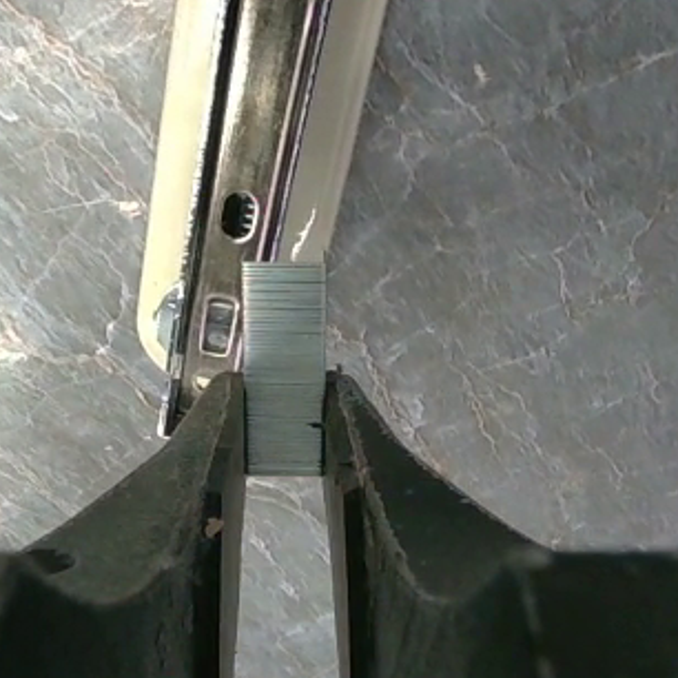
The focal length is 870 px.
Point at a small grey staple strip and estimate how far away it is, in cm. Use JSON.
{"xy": [282, 295], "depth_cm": 13.2}
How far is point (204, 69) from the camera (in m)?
0.14
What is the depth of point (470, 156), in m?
0.16
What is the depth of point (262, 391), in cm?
13.7
